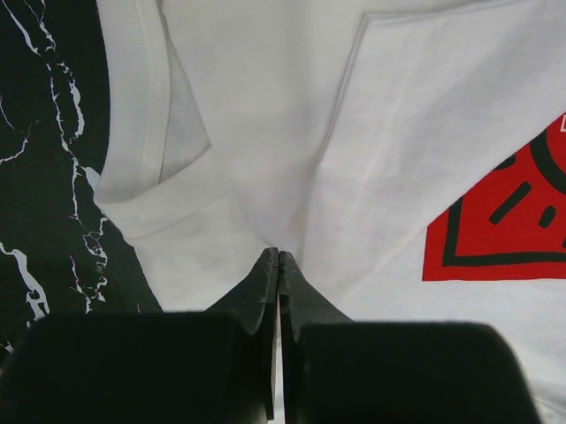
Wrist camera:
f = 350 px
What's the distance from my viewpoint to the surface at (288, 184) in millimetres? Roughly is fine. Answer: It's roughly 180 mm from the lens.
From where this photo was taken, how far away is the surface at (298, 191) in millimetres? Roughly is fine. Answer: Somewhere near 181 mm.
Tell me how far into the scene the surface at (383, 252) sits, measured from the camera. In millimetres, please. Roughly is fine. Answer: The camera is 185 mm from the surface at (383, 252).
Depth of the surface at (377, 256) from the viewer in millimetres? Roughly is fine. Answer: Its depth is about 185 mm.
Tell me how far into the scene the surface at (449, 179) sits, measured from the camera. In millimetres, please. Roughly is fine. Answer: 170 mm, roughly.
Estimate how far from the lens the surface at (528, 63) is. In millimetres, please. Roughly is fine. Answer: 147 mm.
Depth reading at the surface at (164, 294) in millimetres? Roughly is fine. Answer: About 204 mm from the camera.
